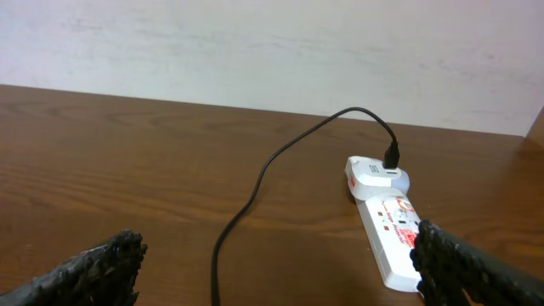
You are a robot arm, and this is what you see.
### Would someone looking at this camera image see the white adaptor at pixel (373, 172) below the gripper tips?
no

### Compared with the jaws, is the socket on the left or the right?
right

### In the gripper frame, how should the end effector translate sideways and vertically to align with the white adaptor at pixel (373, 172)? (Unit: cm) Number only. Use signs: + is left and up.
(-12.5, -9.1)

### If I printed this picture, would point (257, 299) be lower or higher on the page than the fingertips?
lower

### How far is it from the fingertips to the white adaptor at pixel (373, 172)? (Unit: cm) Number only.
27.1

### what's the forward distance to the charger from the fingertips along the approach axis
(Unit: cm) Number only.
23.9

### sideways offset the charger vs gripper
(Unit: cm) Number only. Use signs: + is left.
-15.1

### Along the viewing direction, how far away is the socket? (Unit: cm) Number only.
29.5

